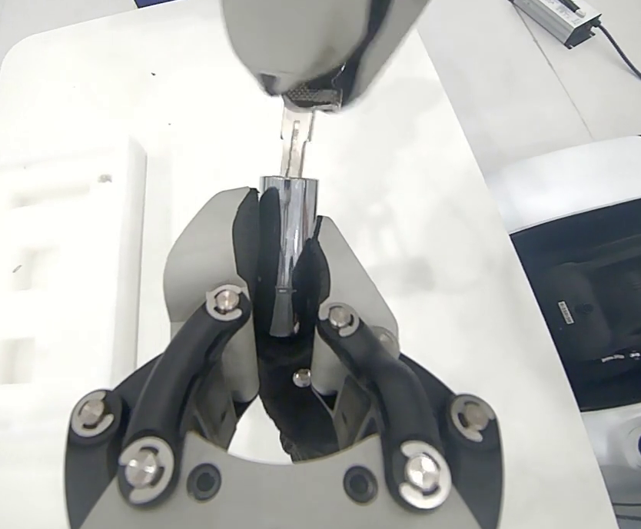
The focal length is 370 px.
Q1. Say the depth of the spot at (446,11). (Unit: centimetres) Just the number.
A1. 126.2

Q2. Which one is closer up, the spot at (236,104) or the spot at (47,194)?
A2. spot at (47,194)

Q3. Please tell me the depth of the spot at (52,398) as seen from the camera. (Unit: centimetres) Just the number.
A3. 30.8

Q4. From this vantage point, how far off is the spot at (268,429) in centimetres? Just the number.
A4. 33.7

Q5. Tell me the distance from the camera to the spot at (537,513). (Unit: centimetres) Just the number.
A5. 32.0

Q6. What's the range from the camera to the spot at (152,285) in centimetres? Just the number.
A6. 37.5

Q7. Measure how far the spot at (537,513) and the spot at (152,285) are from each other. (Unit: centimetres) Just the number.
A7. 39.8

